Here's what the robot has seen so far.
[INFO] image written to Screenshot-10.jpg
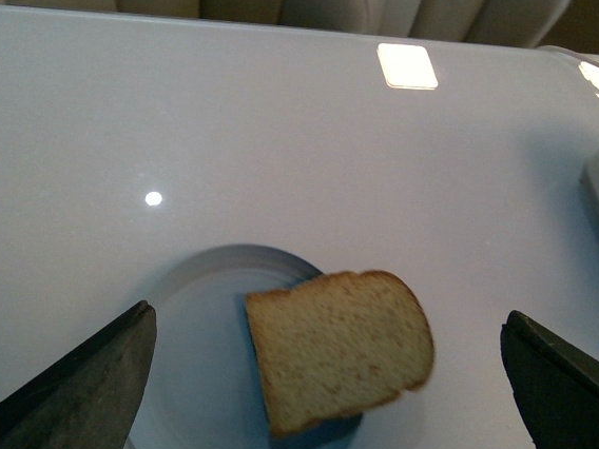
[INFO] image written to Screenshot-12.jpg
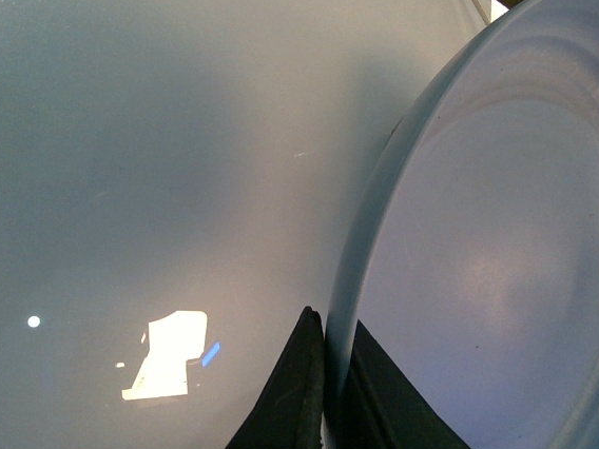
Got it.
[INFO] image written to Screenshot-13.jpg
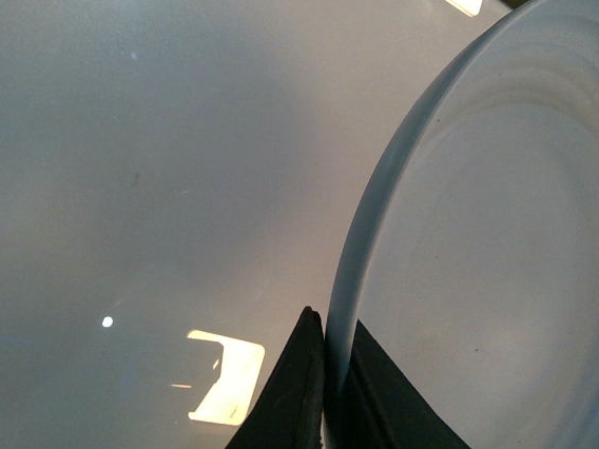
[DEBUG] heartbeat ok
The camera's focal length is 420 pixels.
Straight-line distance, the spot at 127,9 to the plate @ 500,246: three hundred twenty-two millimetres.
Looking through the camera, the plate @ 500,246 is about one hundred forty-nine millimetres away.
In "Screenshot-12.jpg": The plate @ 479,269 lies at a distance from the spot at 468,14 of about four hundred eighty-five millimetres.
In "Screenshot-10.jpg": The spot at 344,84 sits five hundred sixty-one millimetres from the camera.
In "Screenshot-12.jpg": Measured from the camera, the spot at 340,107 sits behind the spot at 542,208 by two hundred sixty-six millimetres.
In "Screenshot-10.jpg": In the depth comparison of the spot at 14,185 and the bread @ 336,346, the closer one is the bread @ 336,346.
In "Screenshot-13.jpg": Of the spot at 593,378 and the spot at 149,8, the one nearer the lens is the spot at 593,378.
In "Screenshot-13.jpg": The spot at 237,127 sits three hundred fifty-five millimetres from the camera.
